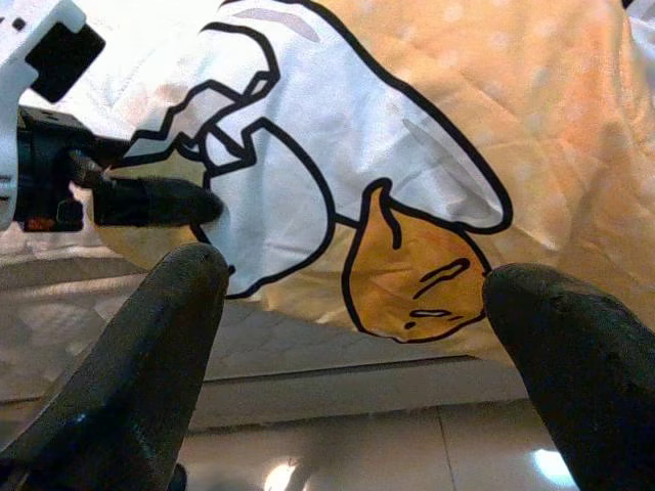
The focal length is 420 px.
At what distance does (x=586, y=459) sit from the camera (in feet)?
0.23

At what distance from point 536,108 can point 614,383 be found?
0.21m

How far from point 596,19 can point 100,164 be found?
30.2 cm

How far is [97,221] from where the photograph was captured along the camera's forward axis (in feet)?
0.77

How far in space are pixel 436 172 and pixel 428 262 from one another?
2.57 inches

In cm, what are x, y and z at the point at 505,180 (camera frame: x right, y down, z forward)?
(10.5, -3.6, 24.5)

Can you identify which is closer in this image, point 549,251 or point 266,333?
point 549,251

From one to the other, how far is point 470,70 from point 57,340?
0.41 metres

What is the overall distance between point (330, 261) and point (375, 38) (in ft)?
0.47

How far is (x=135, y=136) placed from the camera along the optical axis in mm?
269

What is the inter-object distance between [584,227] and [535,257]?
1.30 inches

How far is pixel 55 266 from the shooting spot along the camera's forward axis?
312 millimetres

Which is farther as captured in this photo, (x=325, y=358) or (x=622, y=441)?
(x=325, y=358)

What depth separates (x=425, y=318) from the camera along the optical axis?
33.0cm

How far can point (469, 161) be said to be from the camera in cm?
24.7

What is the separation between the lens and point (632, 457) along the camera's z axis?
61 mm

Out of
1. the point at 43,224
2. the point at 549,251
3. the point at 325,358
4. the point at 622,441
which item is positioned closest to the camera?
the point at 622,441

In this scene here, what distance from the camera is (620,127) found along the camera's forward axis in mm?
222

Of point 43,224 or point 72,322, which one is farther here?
point 72,322

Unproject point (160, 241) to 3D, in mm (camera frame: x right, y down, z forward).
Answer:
(-111, 0, 275)

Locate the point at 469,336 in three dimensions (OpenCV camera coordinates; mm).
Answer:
(120, 80, 349)

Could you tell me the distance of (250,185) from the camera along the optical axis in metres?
0.26

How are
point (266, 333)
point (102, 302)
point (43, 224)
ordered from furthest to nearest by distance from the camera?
point (266, 333) > point (102, 302) > point (43, 224)
